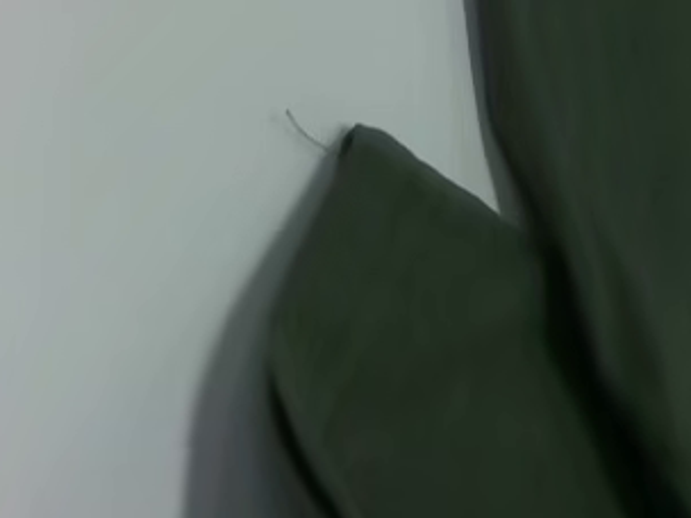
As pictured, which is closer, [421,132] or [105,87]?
[105,87]

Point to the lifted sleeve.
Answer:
(426,355)

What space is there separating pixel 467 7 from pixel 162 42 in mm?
84

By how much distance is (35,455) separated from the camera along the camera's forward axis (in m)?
0.20

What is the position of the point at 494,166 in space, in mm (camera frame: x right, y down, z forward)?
(31, -19, 295)

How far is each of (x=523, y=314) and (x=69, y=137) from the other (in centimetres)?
10.3

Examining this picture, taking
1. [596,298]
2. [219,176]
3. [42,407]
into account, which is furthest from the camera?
[596,298]

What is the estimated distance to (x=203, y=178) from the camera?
24.3 centimetres

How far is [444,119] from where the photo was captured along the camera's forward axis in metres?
0.29

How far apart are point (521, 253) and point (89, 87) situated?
0.10 metres

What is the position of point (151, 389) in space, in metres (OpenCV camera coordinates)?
(-0.031, 0.021, 0.221)

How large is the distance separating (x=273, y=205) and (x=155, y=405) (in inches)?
1.91

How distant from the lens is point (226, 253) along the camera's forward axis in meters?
0.24

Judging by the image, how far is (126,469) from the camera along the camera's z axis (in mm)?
214

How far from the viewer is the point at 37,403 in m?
0.21

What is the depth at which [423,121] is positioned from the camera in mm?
285

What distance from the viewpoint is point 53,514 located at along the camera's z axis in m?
0.20

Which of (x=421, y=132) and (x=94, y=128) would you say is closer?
(x=94, y=128)
